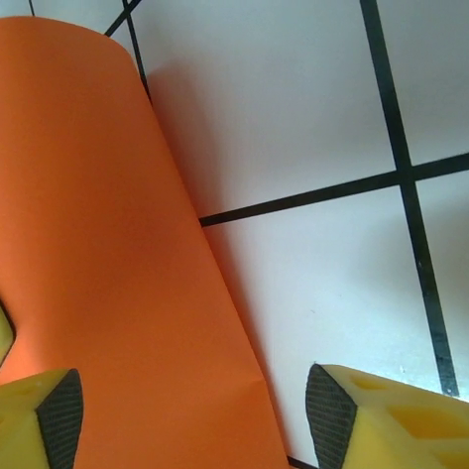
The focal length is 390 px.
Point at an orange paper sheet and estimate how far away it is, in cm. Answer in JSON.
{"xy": [58, 203], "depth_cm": 12.0}
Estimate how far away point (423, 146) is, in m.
0.096
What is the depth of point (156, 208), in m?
0.139
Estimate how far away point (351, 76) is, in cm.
10.5
